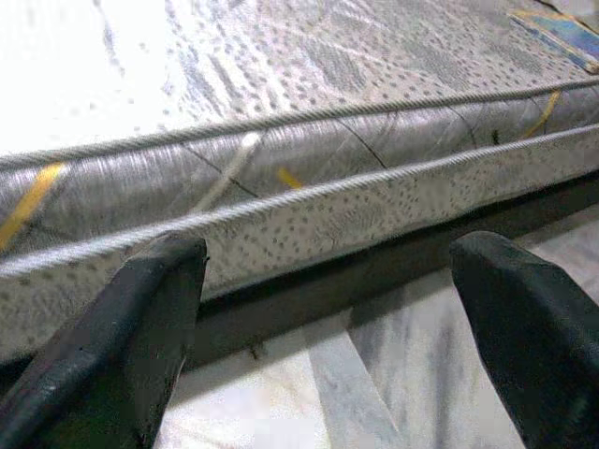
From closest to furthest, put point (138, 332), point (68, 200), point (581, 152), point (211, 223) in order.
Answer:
point (138, 332) < point (68, 200) < point (211, 223) < point (581, 152)

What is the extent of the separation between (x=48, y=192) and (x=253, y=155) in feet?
0.48

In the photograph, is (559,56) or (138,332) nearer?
(138,332)

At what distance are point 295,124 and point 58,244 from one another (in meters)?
0.20

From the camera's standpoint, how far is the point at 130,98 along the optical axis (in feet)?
1.01

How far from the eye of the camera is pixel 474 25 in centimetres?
58.1

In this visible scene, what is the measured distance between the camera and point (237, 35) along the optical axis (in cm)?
40.9

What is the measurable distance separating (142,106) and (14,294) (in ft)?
0.56

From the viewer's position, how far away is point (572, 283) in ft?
0.23

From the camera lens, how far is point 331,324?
68.0 centimetres

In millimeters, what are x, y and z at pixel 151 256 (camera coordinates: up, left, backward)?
(-7, 30, -75)

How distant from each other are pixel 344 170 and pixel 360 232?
123 mm

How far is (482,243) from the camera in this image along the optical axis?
9.1cm

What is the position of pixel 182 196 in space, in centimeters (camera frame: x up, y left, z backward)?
(1.8, 9.3, -29.6)

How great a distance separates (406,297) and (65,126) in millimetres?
651

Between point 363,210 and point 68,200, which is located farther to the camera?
point 363,210

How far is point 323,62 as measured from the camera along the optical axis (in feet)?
1.34

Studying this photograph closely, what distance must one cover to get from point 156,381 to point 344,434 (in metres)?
0.58

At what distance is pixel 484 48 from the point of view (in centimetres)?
53.1

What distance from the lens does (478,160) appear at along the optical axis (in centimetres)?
47.0

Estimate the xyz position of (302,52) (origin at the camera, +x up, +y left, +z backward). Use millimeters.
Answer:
(182, -1, -413)

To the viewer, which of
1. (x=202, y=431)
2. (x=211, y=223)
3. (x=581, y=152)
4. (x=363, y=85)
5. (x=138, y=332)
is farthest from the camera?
(x=581, y=152)

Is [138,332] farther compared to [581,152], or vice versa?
[581,152]
